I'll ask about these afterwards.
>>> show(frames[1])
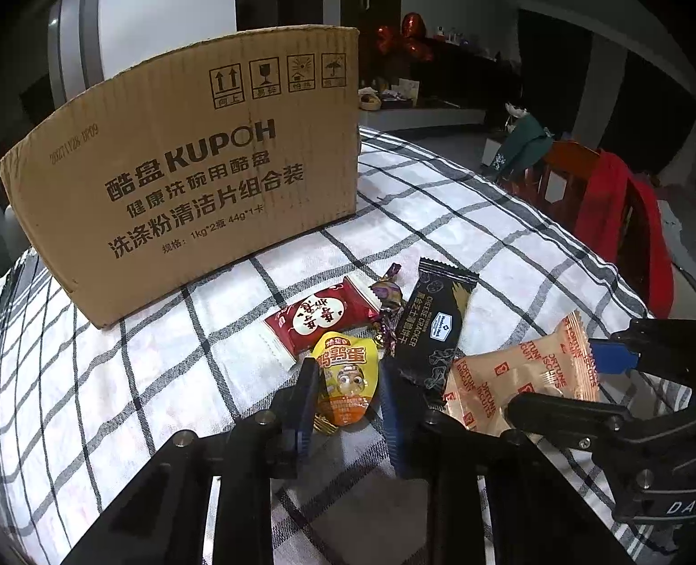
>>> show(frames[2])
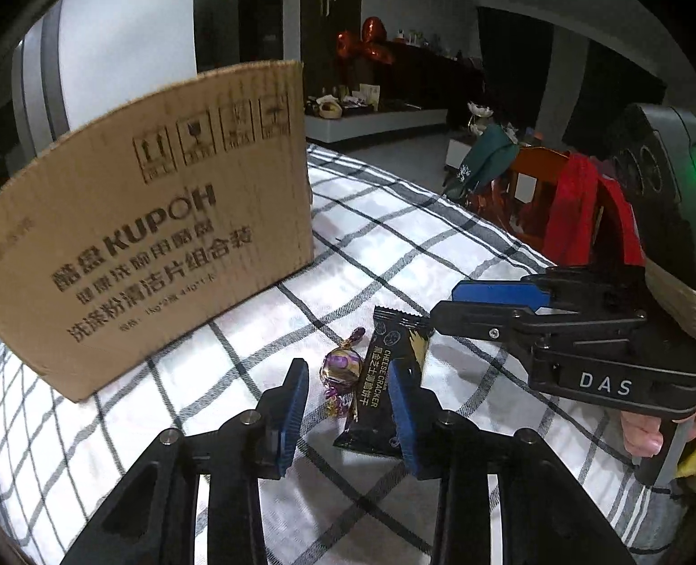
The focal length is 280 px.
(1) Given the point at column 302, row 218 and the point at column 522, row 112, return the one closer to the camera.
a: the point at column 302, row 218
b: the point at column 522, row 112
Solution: a
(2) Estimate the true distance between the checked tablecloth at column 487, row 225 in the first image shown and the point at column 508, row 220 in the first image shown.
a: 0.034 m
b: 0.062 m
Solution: a
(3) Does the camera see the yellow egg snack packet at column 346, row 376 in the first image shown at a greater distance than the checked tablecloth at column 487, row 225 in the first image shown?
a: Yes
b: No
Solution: b
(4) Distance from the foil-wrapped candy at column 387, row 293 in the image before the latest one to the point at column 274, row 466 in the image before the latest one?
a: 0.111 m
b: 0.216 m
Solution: a
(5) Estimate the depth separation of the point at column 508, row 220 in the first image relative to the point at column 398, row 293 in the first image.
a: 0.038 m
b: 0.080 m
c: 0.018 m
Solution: b
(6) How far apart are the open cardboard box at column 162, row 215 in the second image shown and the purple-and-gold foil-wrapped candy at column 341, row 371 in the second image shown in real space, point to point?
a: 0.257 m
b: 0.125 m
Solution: b
